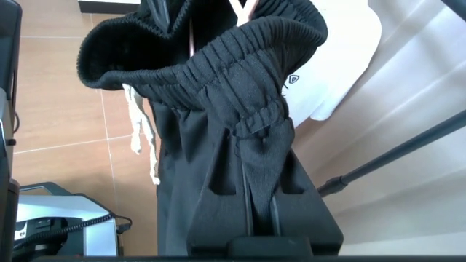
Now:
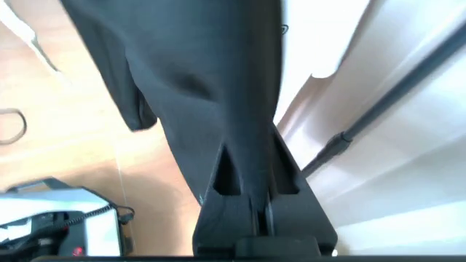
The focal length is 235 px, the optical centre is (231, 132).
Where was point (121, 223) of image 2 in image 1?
[118, 232]
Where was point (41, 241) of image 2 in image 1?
[36, 246]
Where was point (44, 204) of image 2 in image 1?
[41, 209]
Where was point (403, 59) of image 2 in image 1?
[387, 116]
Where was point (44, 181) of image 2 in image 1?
[43, 185]
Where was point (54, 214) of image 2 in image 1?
[51, 219]
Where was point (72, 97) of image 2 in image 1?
[70, 99]
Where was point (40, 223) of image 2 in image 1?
[36, 227]
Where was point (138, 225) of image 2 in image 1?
[132, 234]
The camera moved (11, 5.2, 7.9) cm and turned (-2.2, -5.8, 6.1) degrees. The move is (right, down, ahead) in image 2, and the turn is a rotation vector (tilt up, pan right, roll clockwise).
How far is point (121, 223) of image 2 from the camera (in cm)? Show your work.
Same point in image 1: (118, 232)
Lens distortion: small
With the camera's turn undone = (118, 232) rotated by (2.2, 5.8, -6.1) degrees = (157, 227)
Shift in x = 157 - 121 = 36 px
Pixels from centre = 157 - 231 = -74 px
Depth = (focal length × move right - pixels from centre × move ahead) / shift = (235 × 11 - (-74) × 7.9) / 36 = (2585 - (-584.6)) / 36 = 3169.6 / 36 = 88.0 cm
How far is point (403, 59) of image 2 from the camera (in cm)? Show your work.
Same point in image 1: (387, 116)
Lens distortion: small
With the camera's turn undone = (387, 116) rotated by (2.2, 5.8, -6.1) degrees = (421, 86)
Shift in y = 86 - 59 = 27 px
Pixels from centre = 86 - 132 = -46 px
Depth = (focal length × move down - pixels from centre × move ahead) / shift = (235 × 5.2 - (-46) × 7.9) / 27 = (1222 - (-363.4)) / 27 = 1585.4 / 27 = 58.7 cm
